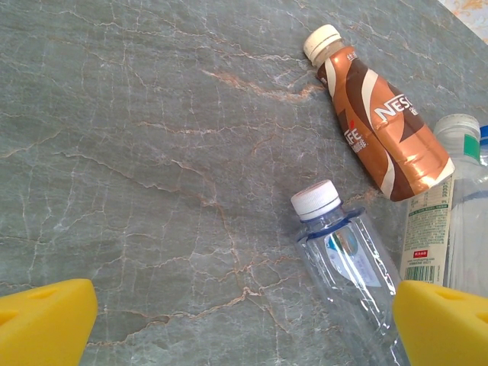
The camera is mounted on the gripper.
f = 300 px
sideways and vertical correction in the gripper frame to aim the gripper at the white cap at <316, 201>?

Right by 4.9cm, down by 2.7cm

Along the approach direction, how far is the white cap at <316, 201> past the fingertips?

10.8cm

